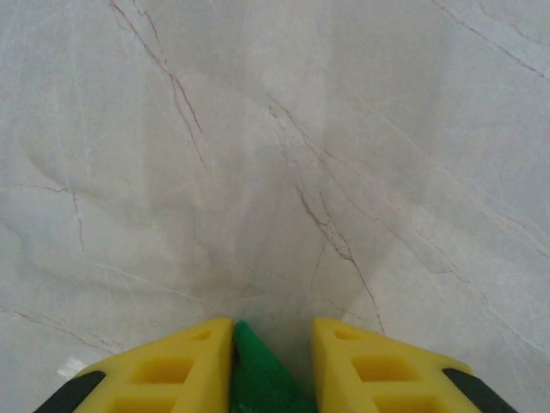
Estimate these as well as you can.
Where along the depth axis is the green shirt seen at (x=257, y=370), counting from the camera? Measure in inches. about 3.4 in
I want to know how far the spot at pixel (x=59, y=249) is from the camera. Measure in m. about 0.093 m
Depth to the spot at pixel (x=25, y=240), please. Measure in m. about 0.093 m
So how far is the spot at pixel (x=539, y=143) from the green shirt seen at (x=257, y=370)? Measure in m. about 0.095 m
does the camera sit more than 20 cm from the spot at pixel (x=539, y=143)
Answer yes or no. no
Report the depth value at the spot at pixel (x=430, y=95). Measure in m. about 0.088 m
